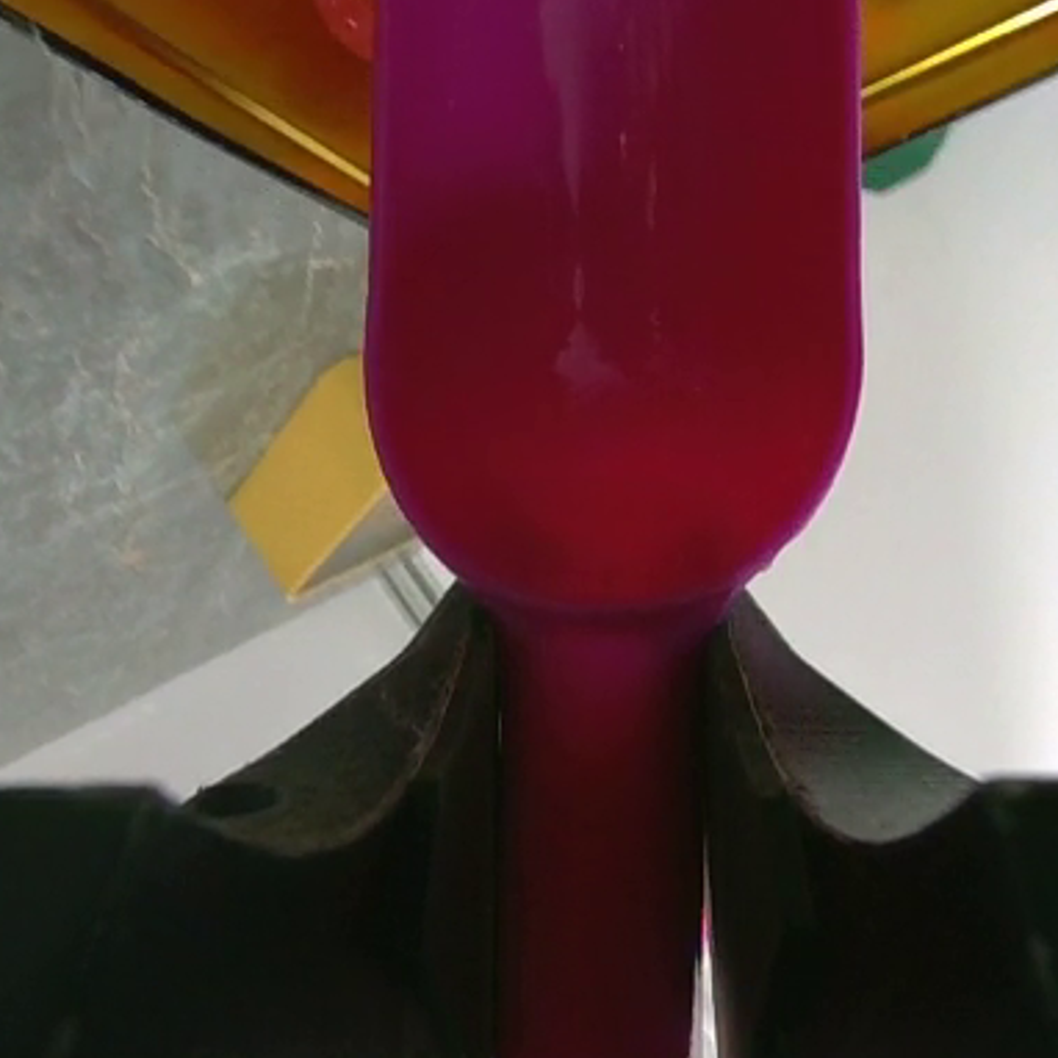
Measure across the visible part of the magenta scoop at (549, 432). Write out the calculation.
Real span: about 4.9 cm
Edges: (372, 432), (851, 432)
Span in pixels = 851 - 372 = 479 px
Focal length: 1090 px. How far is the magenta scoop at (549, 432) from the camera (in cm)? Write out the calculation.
Distance = focal length * real span / span in pixels = 1090 * 4.9 / 479 = 11.2 cm
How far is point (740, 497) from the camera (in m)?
0.110
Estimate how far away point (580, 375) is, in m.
0.107
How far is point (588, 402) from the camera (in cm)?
10.8
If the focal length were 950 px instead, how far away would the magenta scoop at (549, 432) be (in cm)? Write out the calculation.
Distance = focal length * real span / span in pixels = 950 * 4.9 / 479 = 9.7 cm
